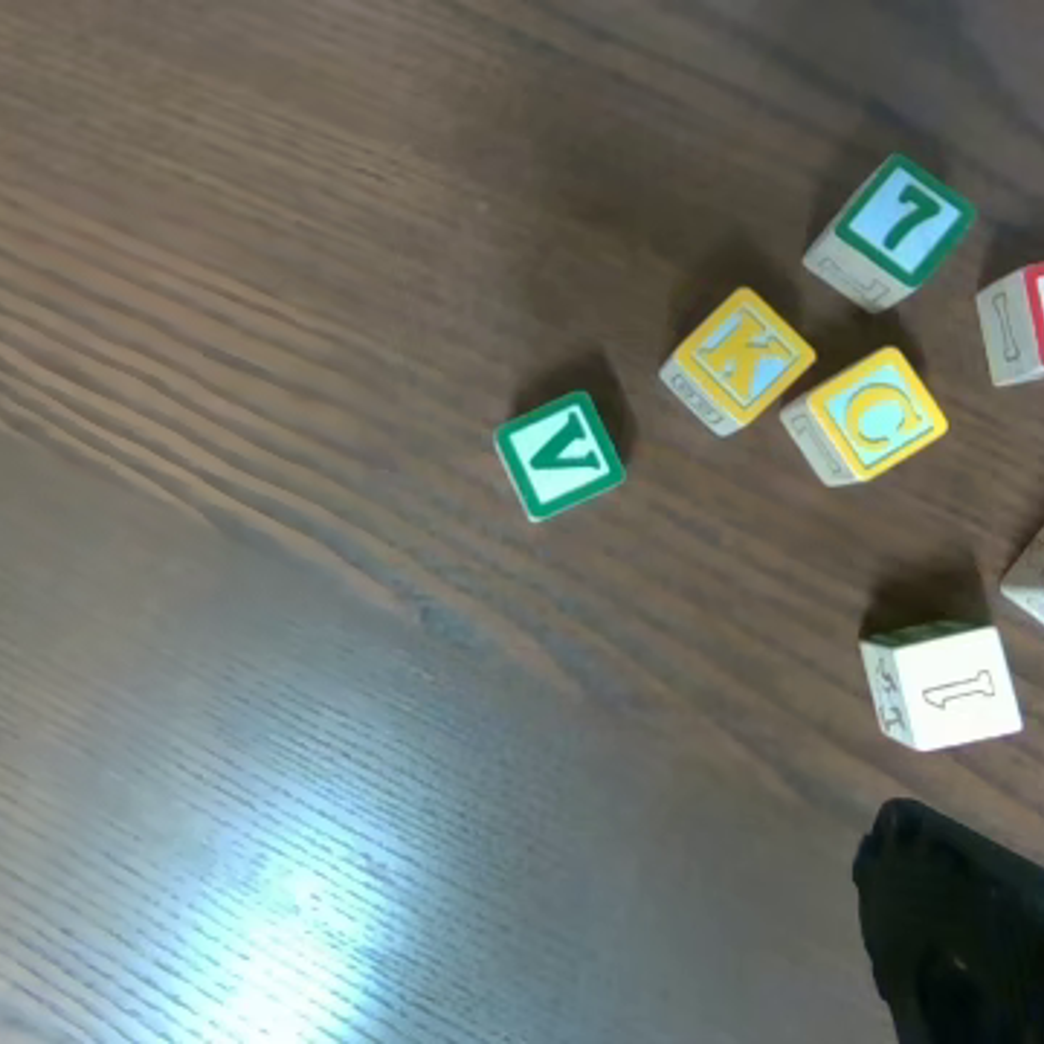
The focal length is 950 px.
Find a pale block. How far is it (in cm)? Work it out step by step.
Location: (941, 677)
Endpoints: (926, 624), (954, 742)
Size in pixels = √((954 - 926)² + (742 - 624)²) = 121 px
Real size ≈ 3.4 cm
Distance from the camera = focal length · real size / size in pixels = 950 · 3.4 / 121 = 26.7 cm
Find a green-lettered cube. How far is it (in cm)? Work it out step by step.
Location: (558, 453)
Endpoints: (512, 477), (607, 434)
Size in pixels = √((607 - 512)² + (477 - 434)²) = 104 px
Real size ≈ 3.1 cm
Distance from the camera = focal length · real size / size in pixels = 950 · 3.1 / 104 = 28.3 cm
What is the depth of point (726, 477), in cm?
30.3
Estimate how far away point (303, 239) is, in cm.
32.2
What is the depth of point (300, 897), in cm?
31.6
